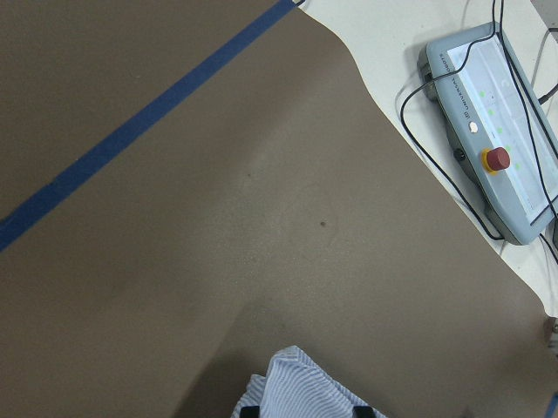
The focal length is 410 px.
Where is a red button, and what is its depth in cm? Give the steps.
Position in the image: (497, 157)
Edges: (486, 158), (509, 158)
Apparent size = 509 - 486 = 23 px
Actual size ≈ 2.8 cm
Depth = focal length * actual size / apparent size = 410 * 2.8 / 23 = 49.9 cm
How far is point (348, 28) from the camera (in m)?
0.490
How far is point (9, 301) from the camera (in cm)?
17.0
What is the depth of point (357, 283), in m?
0.272
